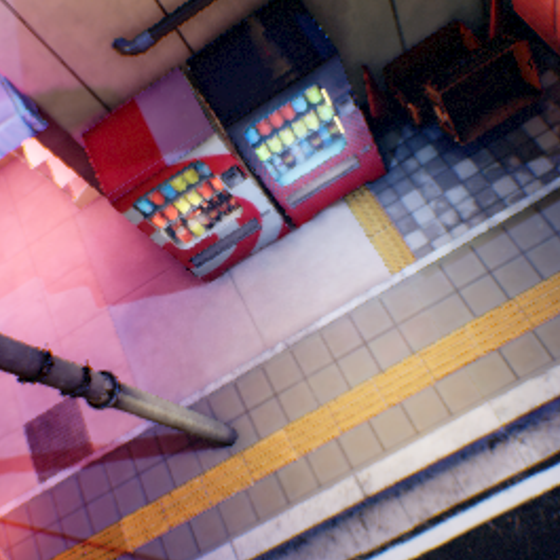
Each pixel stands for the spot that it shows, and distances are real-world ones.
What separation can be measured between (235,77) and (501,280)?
312 centimetres

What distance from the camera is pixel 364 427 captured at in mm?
6501

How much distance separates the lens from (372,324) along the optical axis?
22.4ft

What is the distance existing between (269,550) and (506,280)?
135 inches

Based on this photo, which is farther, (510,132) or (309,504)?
(510,132)

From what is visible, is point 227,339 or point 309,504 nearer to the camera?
point 309,504

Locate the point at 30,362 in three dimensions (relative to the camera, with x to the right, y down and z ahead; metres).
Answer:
(-1.50, 0.50, 3.94)

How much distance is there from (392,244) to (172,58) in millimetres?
2864

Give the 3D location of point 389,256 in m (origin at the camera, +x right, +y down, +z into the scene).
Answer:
(1.09, -0.23, 7.03)

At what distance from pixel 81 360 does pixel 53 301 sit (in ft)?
3.08

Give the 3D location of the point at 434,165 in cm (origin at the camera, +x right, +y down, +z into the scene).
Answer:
(158, -119, 724)

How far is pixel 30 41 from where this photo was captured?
17.1 ft

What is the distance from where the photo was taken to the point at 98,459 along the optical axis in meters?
7.28

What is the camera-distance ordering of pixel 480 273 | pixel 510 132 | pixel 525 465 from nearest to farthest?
pixel 525 465
pixel 480 273
pixel 510 132

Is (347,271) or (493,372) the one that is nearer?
(493,372)

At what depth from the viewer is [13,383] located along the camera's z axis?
8003mm

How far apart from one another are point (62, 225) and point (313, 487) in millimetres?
4674

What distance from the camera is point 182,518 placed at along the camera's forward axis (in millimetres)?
6737

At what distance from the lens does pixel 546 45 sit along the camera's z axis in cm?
721

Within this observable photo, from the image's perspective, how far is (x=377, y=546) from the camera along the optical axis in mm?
6303

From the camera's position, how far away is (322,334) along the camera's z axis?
22.8 ft

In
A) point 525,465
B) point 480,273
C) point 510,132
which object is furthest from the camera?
point 510,132

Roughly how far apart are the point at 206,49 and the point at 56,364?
3.26 meters
